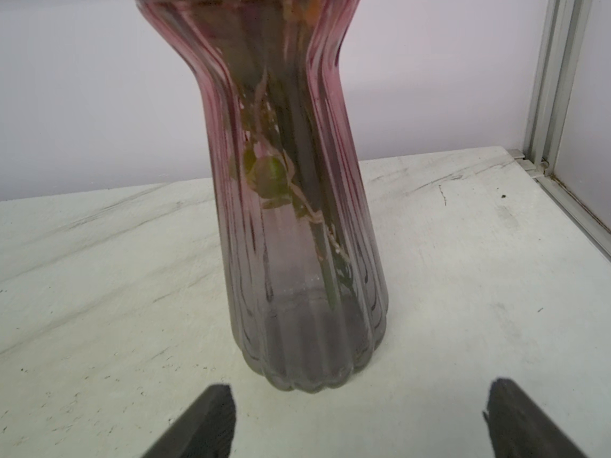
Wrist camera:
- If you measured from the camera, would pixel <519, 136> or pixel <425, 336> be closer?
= pixel <425, 336>
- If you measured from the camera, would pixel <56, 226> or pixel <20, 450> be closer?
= pixel <20, 450>
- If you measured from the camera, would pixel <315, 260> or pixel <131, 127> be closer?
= pixel <315, 260>
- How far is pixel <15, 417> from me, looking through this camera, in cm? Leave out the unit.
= 26
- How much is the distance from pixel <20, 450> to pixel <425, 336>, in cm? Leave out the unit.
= 25
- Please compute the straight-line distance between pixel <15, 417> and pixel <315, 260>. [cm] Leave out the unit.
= 22
